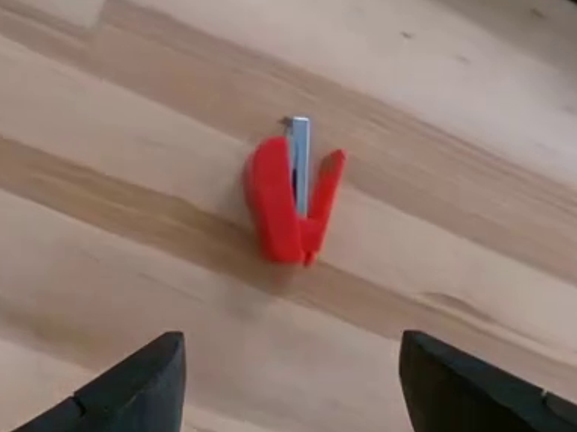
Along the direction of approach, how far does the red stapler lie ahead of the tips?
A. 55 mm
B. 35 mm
A. 55 mm

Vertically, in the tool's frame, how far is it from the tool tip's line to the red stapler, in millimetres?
Up by 17 mm

